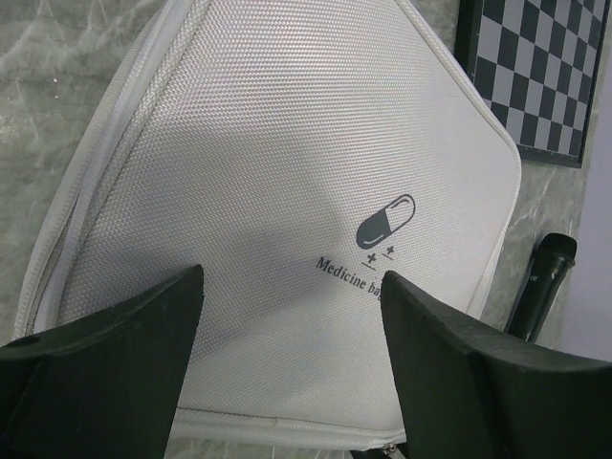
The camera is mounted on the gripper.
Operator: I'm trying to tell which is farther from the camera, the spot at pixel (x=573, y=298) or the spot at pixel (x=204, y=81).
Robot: spot at pixel (x=573, y=298)
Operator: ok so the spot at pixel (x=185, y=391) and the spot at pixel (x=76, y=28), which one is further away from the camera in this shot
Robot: spot at pixel (x=76, y=28)
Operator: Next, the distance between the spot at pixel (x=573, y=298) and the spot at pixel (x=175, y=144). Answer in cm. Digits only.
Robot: 76.2
